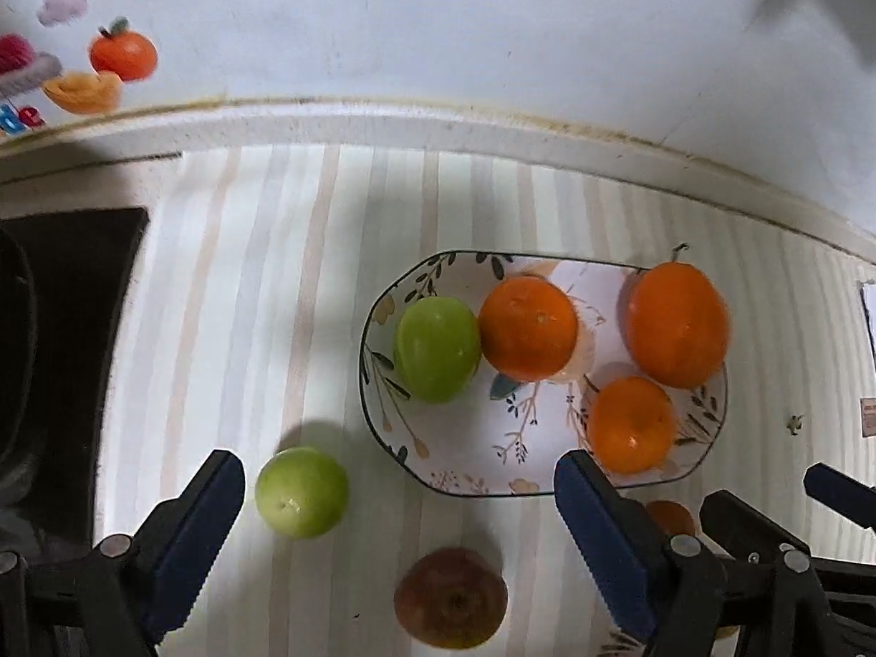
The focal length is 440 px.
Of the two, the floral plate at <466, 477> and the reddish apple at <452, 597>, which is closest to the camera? The reddish apple, it seems.
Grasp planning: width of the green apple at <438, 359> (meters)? About 0.050 m.
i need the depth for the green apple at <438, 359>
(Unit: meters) 0.241 m from the camera.
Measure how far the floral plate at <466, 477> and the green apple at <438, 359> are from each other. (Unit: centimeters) Just about 7.8 cm.
